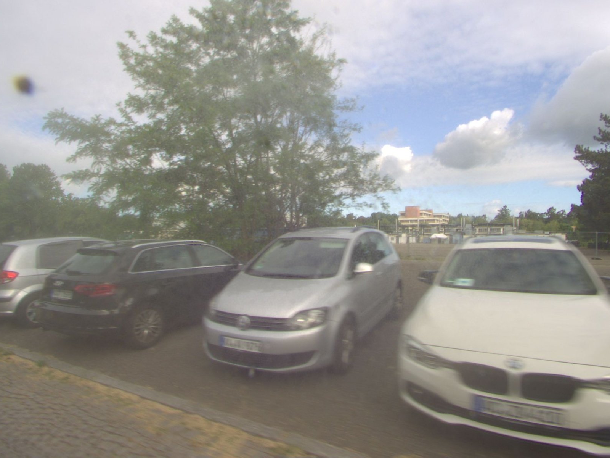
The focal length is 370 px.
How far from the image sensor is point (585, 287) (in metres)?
3.84

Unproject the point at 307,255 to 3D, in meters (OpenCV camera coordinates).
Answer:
(0.04, 0.42, 6.21)

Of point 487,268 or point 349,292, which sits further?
point 487,268

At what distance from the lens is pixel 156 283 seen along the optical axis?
539cm

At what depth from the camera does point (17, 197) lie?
4942 centimetres

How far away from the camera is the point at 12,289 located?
6.17 metres

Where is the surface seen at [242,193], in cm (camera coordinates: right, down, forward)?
(-228, -124, 1378)

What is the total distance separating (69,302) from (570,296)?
5691mm

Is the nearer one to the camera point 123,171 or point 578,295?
point 578,295

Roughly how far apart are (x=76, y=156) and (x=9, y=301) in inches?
222

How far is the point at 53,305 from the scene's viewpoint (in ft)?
16.2

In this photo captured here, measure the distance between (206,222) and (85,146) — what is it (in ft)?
13.2

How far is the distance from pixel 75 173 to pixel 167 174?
2878mm

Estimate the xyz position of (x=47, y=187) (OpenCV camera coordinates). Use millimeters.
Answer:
(-37286, -5750, 54650)

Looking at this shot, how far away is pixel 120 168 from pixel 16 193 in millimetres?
51855

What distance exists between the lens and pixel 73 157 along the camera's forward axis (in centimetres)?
1055

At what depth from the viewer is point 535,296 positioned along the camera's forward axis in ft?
10.9

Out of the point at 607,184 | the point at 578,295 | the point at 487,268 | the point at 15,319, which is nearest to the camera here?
the point at 578,295

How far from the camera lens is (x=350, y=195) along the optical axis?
57.3 feet

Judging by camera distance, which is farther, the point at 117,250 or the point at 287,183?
the point at 287,183

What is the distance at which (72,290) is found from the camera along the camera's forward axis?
15.8 ft

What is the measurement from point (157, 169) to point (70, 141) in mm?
2366

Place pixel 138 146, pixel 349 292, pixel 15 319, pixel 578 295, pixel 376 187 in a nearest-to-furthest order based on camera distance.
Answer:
pixel 578 295, pixel 349 292, pixel 15 319, pixel 138 146, pixel 376 187
